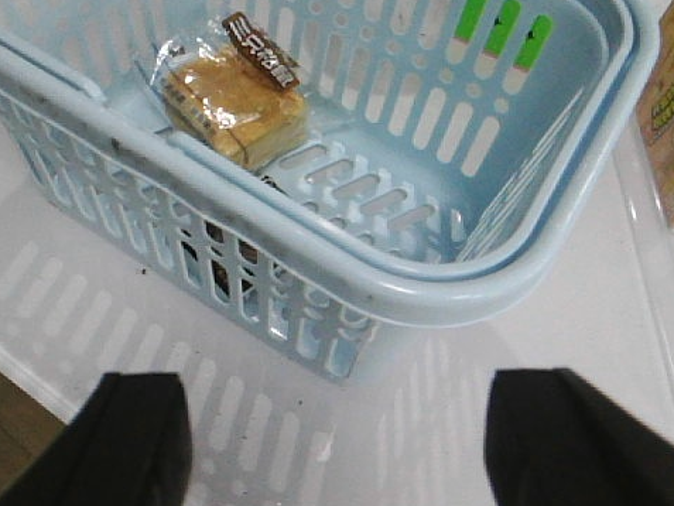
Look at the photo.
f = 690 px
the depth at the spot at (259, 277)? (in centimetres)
32.7 cm.
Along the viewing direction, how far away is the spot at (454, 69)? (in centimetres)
41.3 cm.
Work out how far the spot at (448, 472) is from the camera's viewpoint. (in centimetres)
39.4 cm.
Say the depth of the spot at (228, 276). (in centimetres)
37.8 cm.
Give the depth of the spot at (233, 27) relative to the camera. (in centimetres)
45.2 cm.
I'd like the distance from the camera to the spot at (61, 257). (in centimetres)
42.4 cm.
